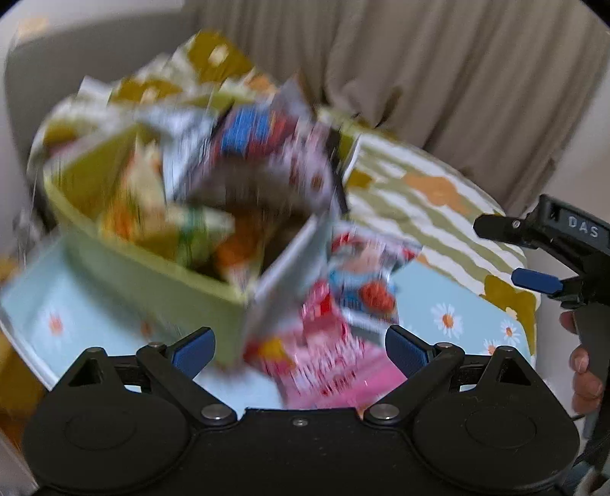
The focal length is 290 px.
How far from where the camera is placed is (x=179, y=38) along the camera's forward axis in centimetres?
105.6

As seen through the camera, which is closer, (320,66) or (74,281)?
(74,281)

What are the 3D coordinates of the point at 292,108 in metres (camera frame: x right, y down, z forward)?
(-0.009, -0.171, 0.278)

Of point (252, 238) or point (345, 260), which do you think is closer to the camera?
point (252, 238)

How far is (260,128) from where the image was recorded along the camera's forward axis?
0.603 ft

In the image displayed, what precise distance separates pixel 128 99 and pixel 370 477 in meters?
1.134

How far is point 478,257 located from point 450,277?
192mm

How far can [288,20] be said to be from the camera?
1.026 metres

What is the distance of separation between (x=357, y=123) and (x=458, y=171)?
60.0 centimetres

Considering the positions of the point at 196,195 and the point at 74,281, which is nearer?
the point at 196,195

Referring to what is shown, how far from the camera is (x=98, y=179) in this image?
0.816ft

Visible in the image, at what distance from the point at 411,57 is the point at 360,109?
1.201 ft

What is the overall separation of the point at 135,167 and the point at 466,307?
46.3 centimetres

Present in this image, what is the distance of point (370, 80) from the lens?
1100mm

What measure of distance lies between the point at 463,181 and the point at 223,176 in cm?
123.2

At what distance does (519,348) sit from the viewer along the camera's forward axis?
362 millimetres

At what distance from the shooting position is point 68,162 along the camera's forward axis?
196mm

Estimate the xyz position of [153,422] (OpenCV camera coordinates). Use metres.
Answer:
(-0.033, 0.035, 0.051)

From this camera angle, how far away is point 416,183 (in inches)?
37.32

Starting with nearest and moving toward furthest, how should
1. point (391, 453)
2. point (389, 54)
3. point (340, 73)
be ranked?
point (391, 453) → point (389, 54) → point (340, 73)

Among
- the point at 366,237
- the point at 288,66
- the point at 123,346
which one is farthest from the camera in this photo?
the point at 288,66

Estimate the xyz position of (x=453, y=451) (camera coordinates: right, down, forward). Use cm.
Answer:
(3.1, 3.8, 4.2)

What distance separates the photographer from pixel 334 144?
21.4 centimetres
